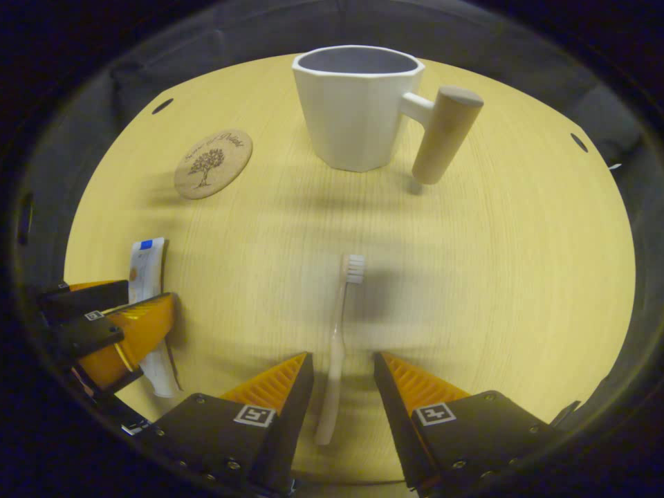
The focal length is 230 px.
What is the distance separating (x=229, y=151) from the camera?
17.8 cm

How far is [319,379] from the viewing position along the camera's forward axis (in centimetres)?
12.6

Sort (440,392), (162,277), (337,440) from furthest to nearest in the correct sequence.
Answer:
(162,277)
(337,440)
(440,392)

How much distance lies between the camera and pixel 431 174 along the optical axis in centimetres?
11.6

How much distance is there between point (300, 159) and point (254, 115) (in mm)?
101

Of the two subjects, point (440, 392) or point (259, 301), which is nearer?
point (440, 392)

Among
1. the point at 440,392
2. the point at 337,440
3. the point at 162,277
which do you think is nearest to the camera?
the point at 440,392

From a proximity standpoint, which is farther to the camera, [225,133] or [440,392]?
[225,133]

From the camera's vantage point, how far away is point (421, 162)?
11.2 cm

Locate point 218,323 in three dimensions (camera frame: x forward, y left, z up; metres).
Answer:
(0.141, 0.083, -0.058)

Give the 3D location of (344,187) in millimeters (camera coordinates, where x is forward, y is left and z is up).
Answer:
(158, -8, 50)

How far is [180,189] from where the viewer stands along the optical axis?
6.82 inches

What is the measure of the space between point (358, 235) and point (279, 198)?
65 millimetres

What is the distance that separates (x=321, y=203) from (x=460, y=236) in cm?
10.0

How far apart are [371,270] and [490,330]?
10.0cm

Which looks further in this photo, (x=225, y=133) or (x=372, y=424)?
(x=225, y=133)

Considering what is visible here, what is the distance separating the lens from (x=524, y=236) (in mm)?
135

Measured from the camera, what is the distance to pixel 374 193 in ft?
0.507

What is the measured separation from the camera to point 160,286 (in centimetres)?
15.1

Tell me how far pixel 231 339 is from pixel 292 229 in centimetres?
9.8

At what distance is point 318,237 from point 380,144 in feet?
0.265

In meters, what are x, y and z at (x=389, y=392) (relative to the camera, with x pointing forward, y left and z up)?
(0.087, -0.028, -0.078)

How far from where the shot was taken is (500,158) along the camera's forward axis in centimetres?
15.5
